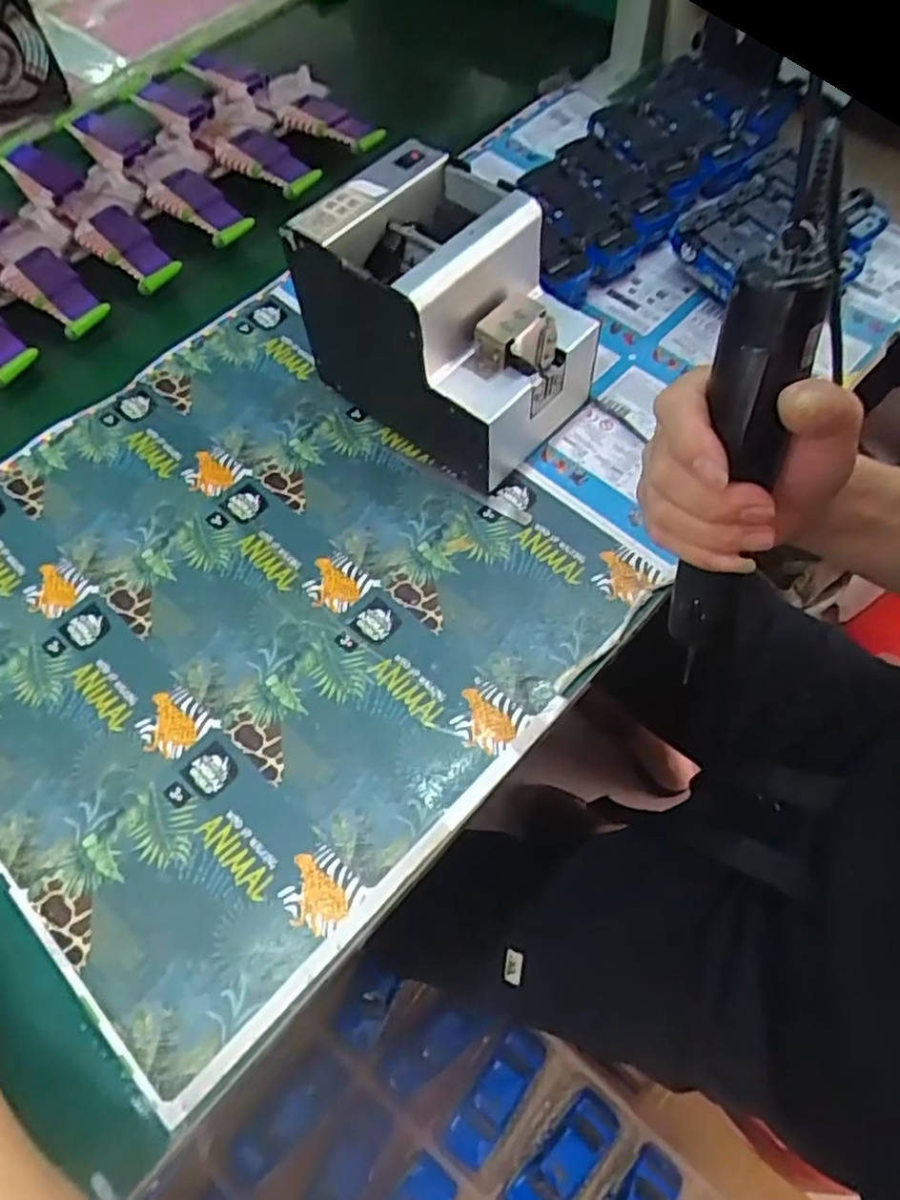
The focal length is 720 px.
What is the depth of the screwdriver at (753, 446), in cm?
33.2
